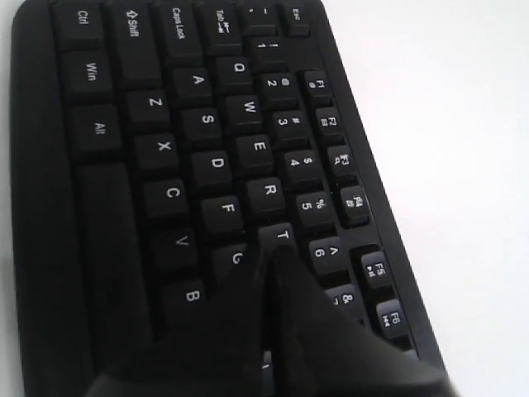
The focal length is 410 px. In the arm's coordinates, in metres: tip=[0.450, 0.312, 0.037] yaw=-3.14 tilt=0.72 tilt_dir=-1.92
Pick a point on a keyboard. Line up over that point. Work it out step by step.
Keyboard: pixel (166, 149)
Where the gripper would land: (241, 299)
Gap right in the image ≈ -0.031 m
Gap up in the image ≈ 0.055 m
Image right, in the arm's axes = (cos(yaw), sin(yaw)) = (cos(-3.14), sin(-3.14)) = (-1.000, -0.002)
Image up, in the arm's axes = (-sin(yaw), cos(yaw)) = (0.002, -1.000)
Move = gap right × image right + gap up × image up = -0.031 × (-1.000, -0.002) + 0.055 × (0.002, -1.000) = (0.031, -0.055) m
New position = tip + move = (0.450, 0.312) + (0.031, -0.055) = (0.481, 0.257) m
Length of the move = √(0.031² + (-0.055)²) = 0.063 m
Already lined up (within 0.02 m)? 0.063 ≥ 0.02, so no
